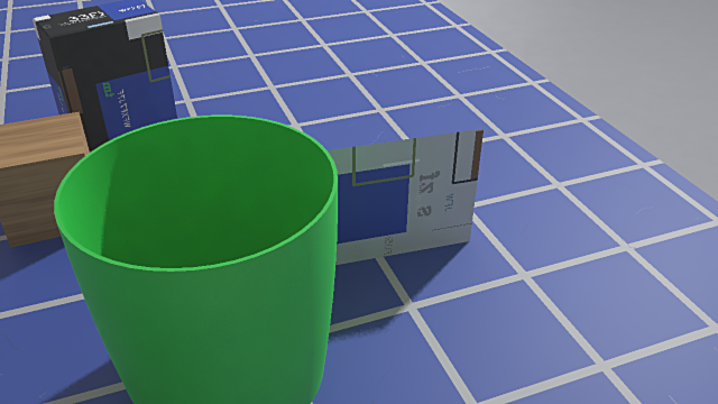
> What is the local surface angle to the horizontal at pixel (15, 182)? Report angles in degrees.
90°
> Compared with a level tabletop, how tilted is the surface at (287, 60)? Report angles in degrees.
0°
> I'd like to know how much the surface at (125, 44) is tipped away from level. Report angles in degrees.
90°
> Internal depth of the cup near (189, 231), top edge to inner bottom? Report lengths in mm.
84 mm
